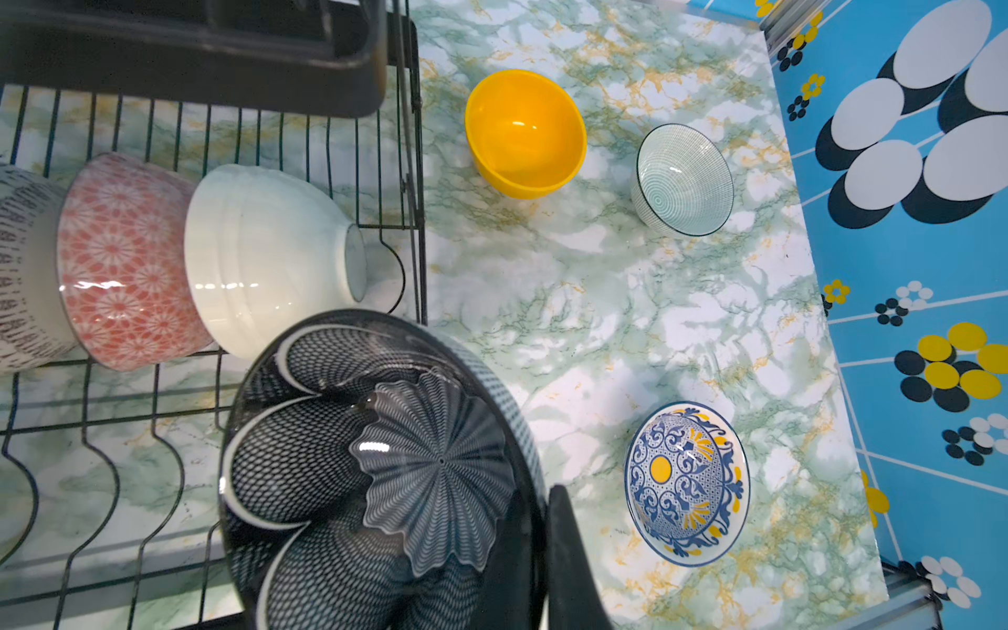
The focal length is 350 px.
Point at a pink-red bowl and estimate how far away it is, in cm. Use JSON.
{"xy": [121, 254], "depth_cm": 17.3}
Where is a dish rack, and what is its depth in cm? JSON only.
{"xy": [110, 534], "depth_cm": 23.5}
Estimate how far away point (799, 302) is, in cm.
44.6
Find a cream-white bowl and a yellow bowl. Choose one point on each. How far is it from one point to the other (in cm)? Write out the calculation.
Cream-white bowl: at (274, 245), depth ≈ 19.3 cm
Yellow bowl: at (526, 134), depth ≈ 36.1 cm
Offset across the image ≈ 19.4 cm
Depth offset = 36.1 − 19.3 = 16.8 cm
Distance = √(offset across the image² + depth offset²) = √(19.4² + 16.8²) = 25.7 cm
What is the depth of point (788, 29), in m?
0.520
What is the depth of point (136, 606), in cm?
23.1
